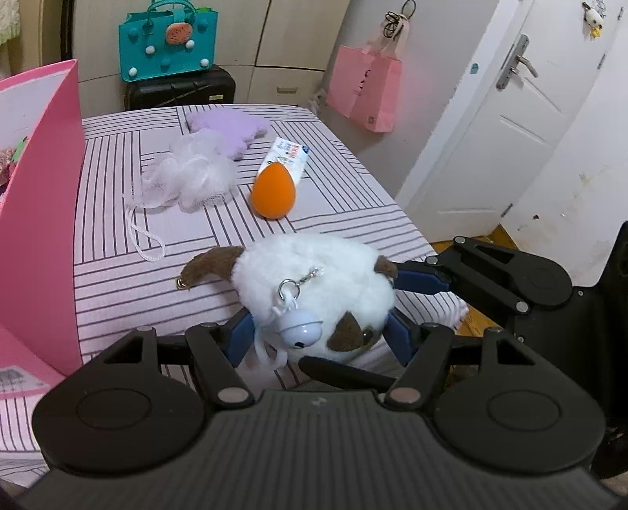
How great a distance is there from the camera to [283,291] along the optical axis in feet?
0.425

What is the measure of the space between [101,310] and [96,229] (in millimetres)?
79

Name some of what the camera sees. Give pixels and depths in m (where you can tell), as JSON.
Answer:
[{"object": "orange sponge egg", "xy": [274, 190], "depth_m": 0.244}, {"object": "pink paper bag", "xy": [367, 91], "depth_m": 0.897}, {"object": "white mesh pouf", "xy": [189, 178]}, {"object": "purple plush", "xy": [231, 127], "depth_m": 0.294}, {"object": "tissue pack", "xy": [284, 156]}, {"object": "white door", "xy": [506, 117], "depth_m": 0.833}]

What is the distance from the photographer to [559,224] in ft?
3.918

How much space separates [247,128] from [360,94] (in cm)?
76.9

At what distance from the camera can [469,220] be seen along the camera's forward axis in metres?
1.344

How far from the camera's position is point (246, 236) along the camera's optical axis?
243 mm

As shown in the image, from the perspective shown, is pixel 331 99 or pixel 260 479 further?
pixel 331 99

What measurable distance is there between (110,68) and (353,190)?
0.961 meters

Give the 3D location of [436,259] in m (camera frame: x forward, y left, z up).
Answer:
(0.168, -0.073, -0.011)

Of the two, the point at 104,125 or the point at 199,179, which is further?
the point at 104,125

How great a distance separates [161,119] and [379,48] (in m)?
0.849

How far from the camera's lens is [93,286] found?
16.6 cm

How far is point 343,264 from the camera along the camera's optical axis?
14.0 cm

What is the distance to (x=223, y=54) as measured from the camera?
34.87 inches

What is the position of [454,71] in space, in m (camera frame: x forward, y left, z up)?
(0.672, -0.398, 0.490)

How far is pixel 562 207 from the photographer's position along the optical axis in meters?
1.167

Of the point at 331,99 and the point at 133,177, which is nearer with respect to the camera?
the point at 133,177
